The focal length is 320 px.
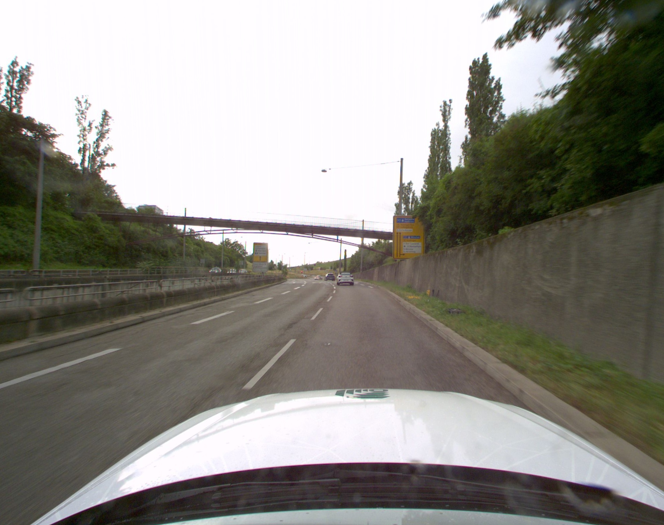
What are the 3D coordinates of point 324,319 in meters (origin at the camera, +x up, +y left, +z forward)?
(-1.75, 0.18, 10.03)

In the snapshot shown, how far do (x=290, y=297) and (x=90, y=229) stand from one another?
30.7m

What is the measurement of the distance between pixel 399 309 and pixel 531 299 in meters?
6.40

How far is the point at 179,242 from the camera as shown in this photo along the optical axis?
6627 centimetres

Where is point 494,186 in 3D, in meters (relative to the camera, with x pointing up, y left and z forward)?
(2.43, -5.33, 10.16)

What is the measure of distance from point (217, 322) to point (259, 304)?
5.47m

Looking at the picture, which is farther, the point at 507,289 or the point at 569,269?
the point at 507,289

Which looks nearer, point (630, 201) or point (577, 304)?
point (630, 201)

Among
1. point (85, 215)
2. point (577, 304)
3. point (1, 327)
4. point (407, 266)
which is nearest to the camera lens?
point (577, 304)

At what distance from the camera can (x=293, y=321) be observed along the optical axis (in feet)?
32.4

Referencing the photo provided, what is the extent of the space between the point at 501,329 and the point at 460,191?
319 inches

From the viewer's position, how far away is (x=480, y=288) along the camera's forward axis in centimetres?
901

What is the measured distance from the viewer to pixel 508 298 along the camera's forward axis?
7.19 meters

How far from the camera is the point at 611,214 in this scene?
432 centimetres

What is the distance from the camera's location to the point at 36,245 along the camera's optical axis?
31.0 metres

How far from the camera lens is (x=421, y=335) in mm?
7330

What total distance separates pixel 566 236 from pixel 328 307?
932 cm

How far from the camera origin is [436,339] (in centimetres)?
682

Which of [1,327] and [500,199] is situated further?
[500,199]

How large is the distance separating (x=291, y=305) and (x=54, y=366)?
923 centimetres

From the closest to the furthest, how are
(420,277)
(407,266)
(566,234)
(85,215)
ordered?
1. (566,234)
2. (420,277)
3. (407,266)
4. (85,215)

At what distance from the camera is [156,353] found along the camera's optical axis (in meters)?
6.25

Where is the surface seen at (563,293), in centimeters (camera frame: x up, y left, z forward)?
(-53, -394, 517)
